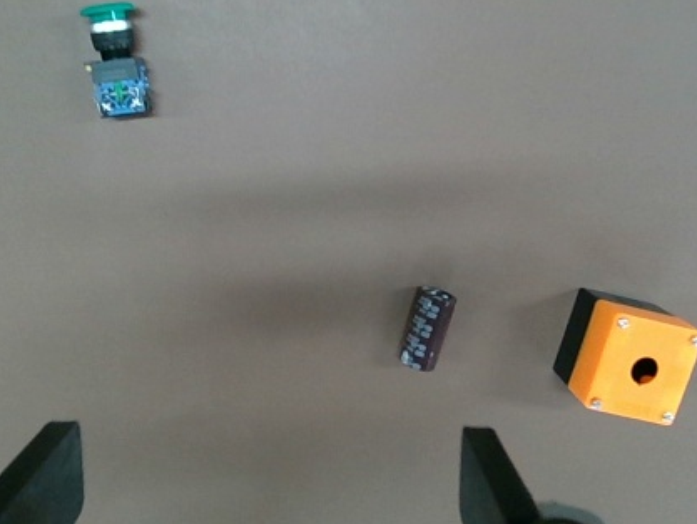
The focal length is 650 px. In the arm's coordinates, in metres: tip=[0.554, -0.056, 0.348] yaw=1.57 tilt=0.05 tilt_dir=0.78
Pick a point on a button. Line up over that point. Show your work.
Button: pixel (114, 62)
Where the gripper would land: (285, 215)
Error right in the image ~ -0.118 m
Error up in the image ~ 0.117 m
Image right, in the arm's axes = (cos(yaw), sin(yaw)) = (cos(1.57), sin(1.57)) = (0.001, 1.000)
Image up, in the arm's axes = (-sin(yaw), cos(yaw)) = (-1.000, 0.001)
Move = error right * image right + error up * image up = -0.118 * (0.001, 1.000) + 0.117 * (-1.000, 0.001) = (-0.117, -0.118) m
Goal = tip + move = (0.554, -0.056) + (-0.117, -0.118) = (0.437, -0.174) m
Distance to move = sqrt((-0.117)**2 + (-0.118)**2) = 0.166 m
Lined up before moving (within 0.02 m)? 0.166 >= 0.02, so no
